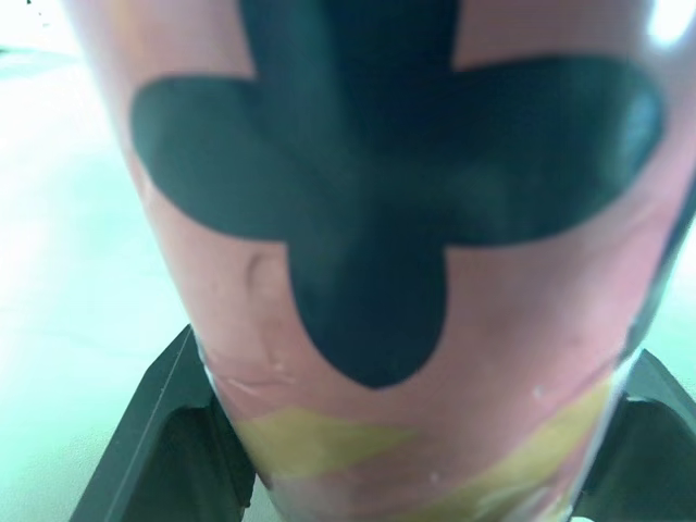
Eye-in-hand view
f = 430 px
**Question:** Estimate the camera's range to point (223, 411). A rough figure will do.
**Answer:** Depth: 6 cm.

**Question:** Distance of point (495, 259) from the lens? A rough figure will do.
**Answer:** It's about 5 cm away.

**Question:** camera to point (621, 502) distance pls
A rough figure will do.
**Answer:** About 6 cm.

**Question:** Depth of point (548, 117) from the viewer? A rough figure will do.
**Answer:** The depth is 4 cm.

